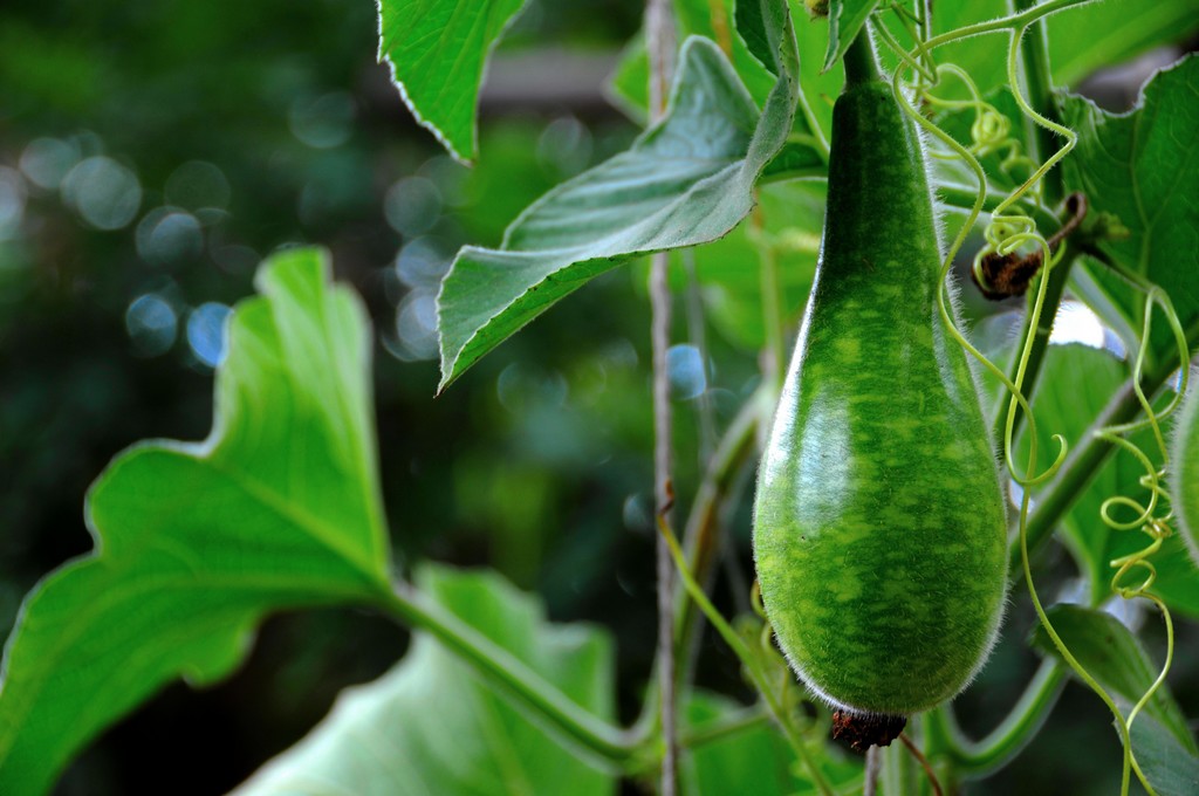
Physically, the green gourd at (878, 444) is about 139 mm in length.
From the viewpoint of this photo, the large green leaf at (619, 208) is 404 mm away.
